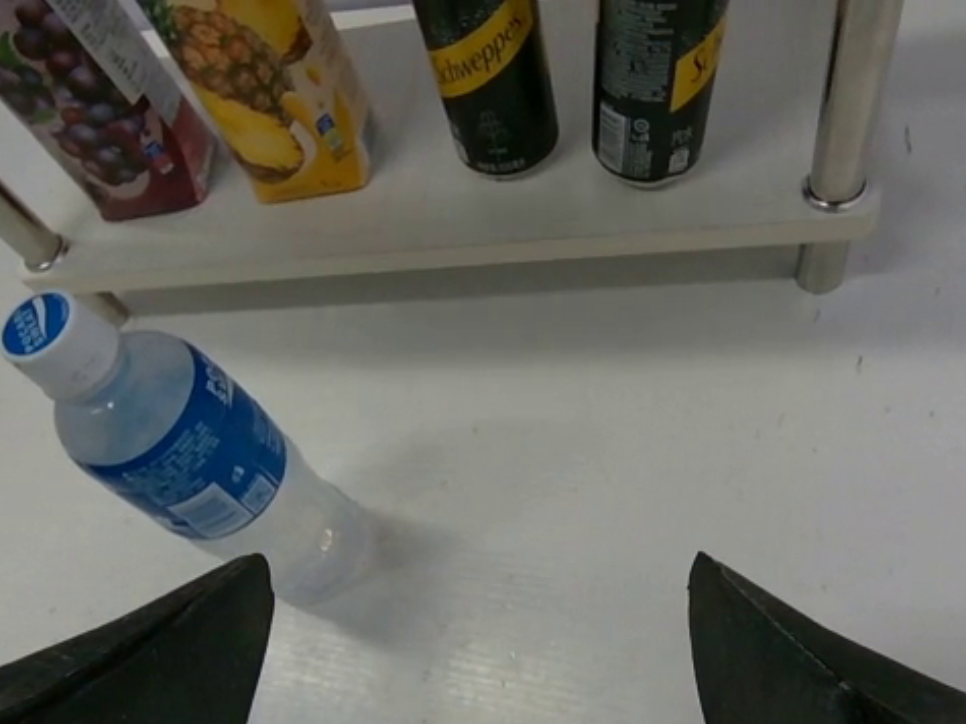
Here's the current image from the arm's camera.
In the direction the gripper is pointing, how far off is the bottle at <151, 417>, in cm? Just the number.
11.5
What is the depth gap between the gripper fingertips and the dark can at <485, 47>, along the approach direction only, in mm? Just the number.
296
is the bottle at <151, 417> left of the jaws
Yes
